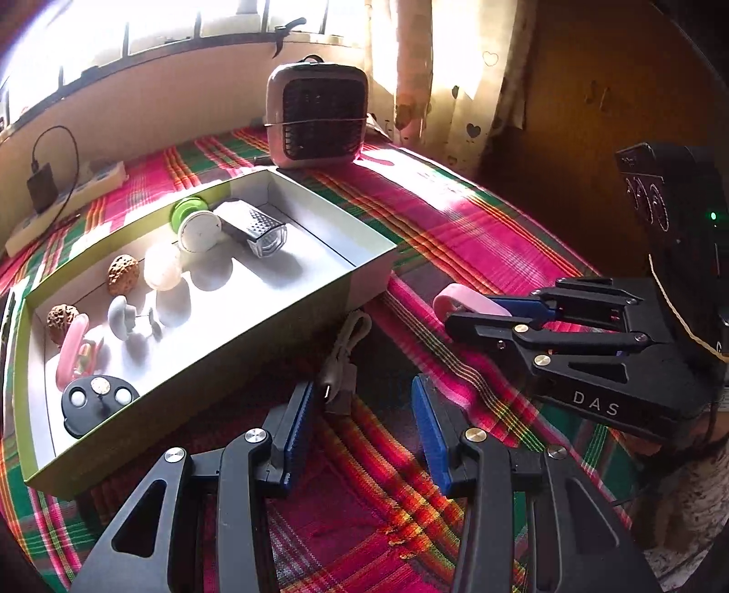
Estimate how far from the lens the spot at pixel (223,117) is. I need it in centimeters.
approx. 41 centimeters
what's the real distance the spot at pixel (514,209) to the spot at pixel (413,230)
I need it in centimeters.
approx. 19 centimeters
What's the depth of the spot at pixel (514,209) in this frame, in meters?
approx. 0.32 meters
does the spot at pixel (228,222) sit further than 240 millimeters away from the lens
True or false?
false
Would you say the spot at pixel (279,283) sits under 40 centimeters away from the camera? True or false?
true
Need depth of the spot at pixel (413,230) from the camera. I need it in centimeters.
approx. 24 centimeters
